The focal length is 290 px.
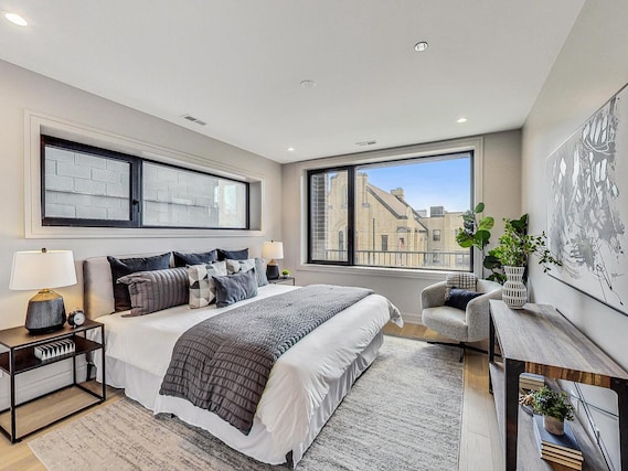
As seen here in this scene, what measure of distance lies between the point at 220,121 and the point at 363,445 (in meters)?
3.33

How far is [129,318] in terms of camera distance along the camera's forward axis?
2511mm

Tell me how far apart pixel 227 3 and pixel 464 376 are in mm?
3406

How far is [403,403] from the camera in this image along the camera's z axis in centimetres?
233

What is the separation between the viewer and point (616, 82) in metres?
1.28

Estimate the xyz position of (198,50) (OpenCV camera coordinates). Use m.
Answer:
(-0.80, -1.29, 2.06)

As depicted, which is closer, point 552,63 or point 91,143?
point 552,63

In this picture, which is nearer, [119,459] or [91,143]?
[119,459]

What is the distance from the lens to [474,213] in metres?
3.78

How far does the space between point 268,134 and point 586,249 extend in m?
3.31

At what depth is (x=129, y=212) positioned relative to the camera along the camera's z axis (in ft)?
10.6

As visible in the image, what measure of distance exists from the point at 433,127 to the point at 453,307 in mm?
2125

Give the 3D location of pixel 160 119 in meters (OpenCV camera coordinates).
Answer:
(-1.70, -1.29, 3.29)

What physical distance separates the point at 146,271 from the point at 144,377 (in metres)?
0.96

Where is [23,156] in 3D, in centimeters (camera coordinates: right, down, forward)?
(-226, -62, 233)

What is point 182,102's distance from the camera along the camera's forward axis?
9.40ft

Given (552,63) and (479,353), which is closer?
(552,63)

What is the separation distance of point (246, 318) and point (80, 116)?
91.7 inches

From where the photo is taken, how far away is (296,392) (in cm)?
161

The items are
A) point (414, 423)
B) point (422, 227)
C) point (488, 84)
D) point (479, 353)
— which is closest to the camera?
point (414, 423)

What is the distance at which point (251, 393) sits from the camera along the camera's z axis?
5.31 ft

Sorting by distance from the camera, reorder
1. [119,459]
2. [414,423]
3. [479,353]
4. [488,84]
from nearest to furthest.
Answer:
[119,459] < [414,423] < [488,84] < [479,353]

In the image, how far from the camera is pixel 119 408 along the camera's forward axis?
2283 millimetres
